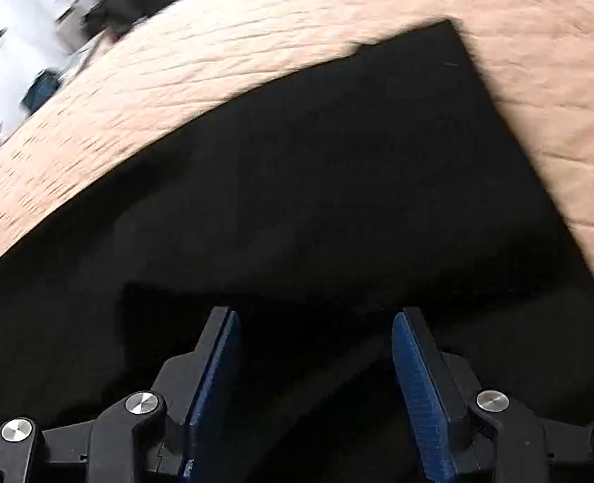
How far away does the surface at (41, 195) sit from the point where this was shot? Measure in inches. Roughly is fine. Approximately 16 in.
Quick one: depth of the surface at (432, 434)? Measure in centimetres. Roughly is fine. Approximately 8 cm.
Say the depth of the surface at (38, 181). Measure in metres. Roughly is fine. Approximately 0.45 m.
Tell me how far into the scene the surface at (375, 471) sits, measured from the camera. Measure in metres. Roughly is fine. Approximately 0.12 m.
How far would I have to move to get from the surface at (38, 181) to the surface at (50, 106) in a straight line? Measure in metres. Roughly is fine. Approximately 0.29 m.
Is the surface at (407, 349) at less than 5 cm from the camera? Nope.
